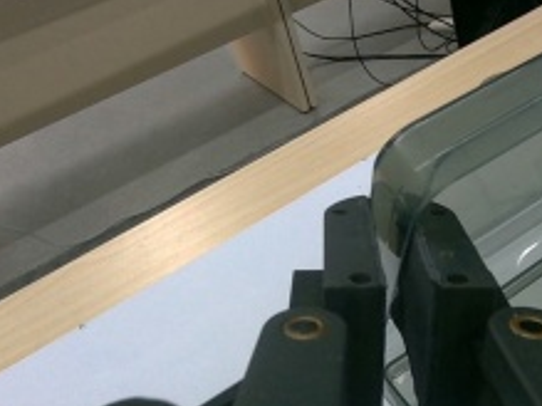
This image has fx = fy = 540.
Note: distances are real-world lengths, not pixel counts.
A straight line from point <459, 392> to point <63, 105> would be 61.5 inches long.
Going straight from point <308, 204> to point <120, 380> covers 5.7 inches.
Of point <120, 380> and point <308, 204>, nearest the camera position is point <120, 380>.
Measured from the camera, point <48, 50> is 56.0 inches away.
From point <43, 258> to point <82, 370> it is 56.2 inches.
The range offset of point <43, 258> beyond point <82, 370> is 51.9 inches.
